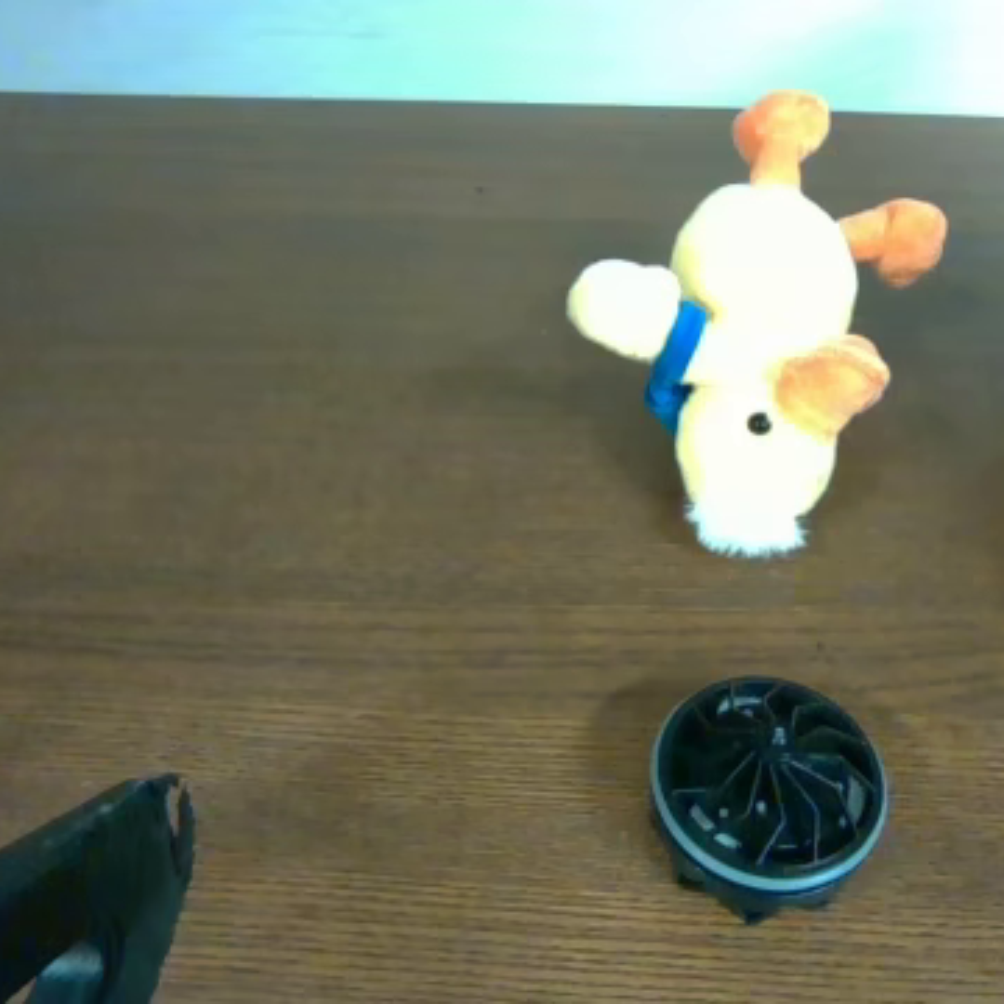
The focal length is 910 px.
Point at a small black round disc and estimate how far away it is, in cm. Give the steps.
Position in the image: (765, 796)
Opposite edges: (740, 679), (799, 903)
Size in the image = √((799 - 740)² + (903 - 679)²) = 232 px
Actual size ≈ 5.1 cm
Distance from the camera = focal length × actual size / size in the image = 910 × 5.1 / 232 = 20.0 cm
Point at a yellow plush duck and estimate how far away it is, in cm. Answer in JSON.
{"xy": [757, 333], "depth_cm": 27.0}
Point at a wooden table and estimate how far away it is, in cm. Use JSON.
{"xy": [143, 478], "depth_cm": 30.0}
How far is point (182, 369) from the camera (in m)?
0.34
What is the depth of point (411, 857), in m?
0.21
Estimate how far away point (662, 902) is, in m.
0.20
